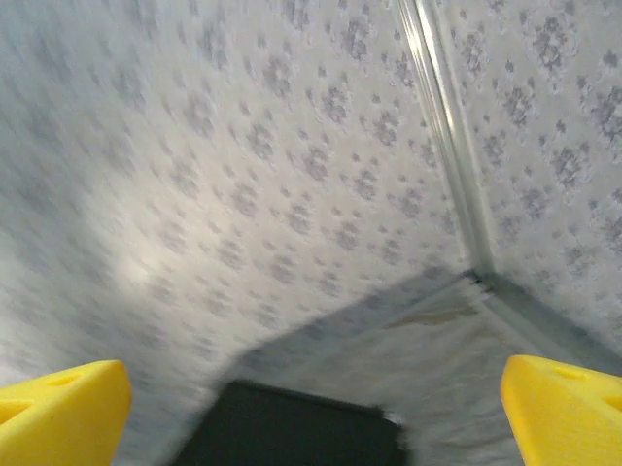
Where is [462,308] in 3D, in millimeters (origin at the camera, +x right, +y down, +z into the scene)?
(231, 115, 582)

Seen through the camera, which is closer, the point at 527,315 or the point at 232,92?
the point at 232,92

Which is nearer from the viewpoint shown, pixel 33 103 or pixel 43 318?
pixel 33 103

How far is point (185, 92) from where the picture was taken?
0.483 meters

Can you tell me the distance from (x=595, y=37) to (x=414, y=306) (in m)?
0.431

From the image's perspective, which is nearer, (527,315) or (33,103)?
(33,103)

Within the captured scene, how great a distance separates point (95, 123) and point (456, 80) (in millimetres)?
479

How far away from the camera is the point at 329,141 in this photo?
54.8 cm

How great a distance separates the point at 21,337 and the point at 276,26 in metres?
0.571

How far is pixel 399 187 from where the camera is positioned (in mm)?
599

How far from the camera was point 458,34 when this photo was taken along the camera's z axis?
472 mm

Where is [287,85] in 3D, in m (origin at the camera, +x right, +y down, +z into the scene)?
(-0.034, -0.198, 0.507)

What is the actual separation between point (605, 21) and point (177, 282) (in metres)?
0.570

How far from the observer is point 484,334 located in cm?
52.6

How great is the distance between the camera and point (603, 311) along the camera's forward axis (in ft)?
1.519

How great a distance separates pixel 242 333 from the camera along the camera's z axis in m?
0.635

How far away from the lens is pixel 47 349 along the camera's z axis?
22.42 inches
